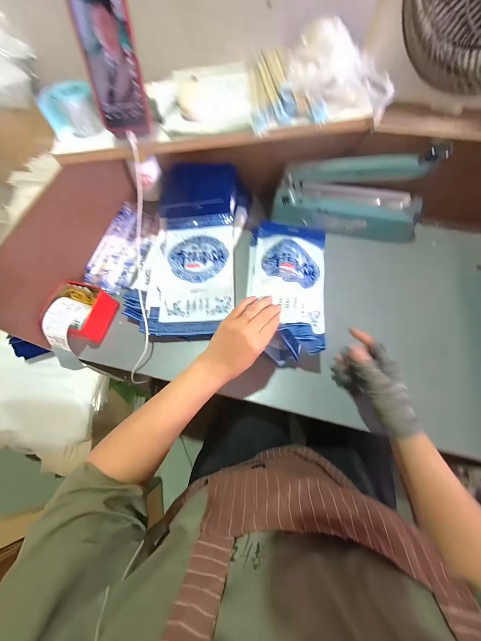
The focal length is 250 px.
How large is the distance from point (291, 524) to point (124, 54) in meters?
0.629

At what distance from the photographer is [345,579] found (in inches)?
7.58

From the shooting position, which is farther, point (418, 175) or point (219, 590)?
point (418, 175)

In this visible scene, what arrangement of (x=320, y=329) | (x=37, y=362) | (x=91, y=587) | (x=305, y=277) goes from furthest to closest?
(x=37, y=362) → (x=305, y=277) → (x=320, y=329) → (x=91, y=587)

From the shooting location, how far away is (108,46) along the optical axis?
361 millimetres

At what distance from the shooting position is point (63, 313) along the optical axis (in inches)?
18.15

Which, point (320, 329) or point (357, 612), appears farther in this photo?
point (320, 329)

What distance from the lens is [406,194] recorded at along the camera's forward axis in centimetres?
48.7

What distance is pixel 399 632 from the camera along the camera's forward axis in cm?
16.7

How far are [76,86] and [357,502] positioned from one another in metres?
0.713

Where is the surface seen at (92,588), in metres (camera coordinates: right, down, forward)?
(-0.115, 0.208, 0.194)

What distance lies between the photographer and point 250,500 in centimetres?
25.6

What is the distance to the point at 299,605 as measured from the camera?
0.173 meters

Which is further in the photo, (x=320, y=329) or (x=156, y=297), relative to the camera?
(x=156, y=297)

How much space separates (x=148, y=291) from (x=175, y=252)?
3.99 inches

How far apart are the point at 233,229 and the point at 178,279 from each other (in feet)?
0.609

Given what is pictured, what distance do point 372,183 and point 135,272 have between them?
52.9 centimetres

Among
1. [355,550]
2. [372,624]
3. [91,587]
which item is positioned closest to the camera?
[372,624]

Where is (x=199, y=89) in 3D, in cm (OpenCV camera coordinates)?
(-7.9, -44.2, 47.9)

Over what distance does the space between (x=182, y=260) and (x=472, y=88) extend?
58.5 cm

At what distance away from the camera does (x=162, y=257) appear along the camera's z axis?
535 mm

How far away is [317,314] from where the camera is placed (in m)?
0.430

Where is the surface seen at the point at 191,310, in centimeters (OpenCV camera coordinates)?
(-9.7, -1.9, 49.9)
